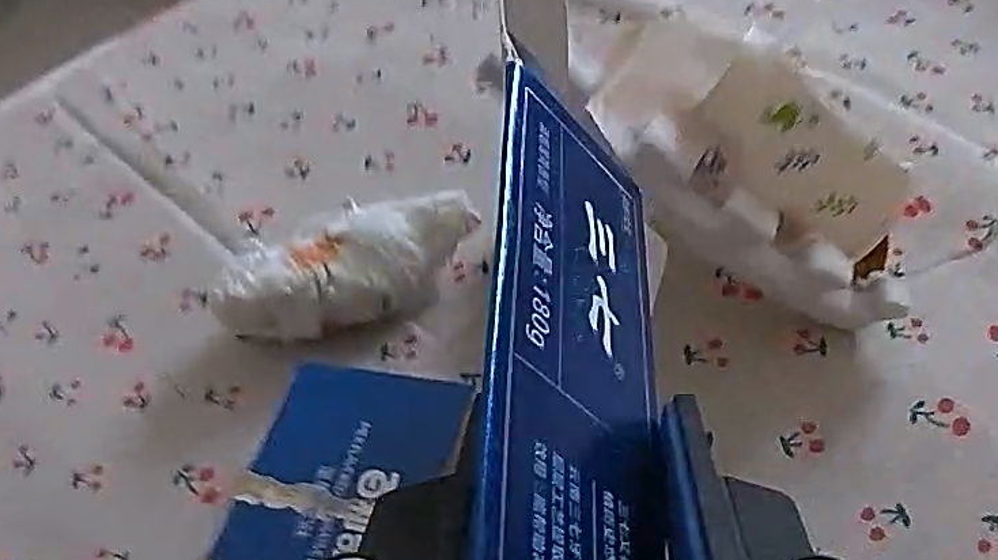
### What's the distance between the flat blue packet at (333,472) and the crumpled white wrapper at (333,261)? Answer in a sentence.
It comes to 2.9 inches.

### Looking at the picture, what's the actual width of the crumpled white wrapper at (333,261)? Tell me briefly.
1.5 inches, roughly.

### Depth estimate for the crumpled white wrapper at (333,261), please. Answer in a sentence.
I'd estimate 10.0 inches.

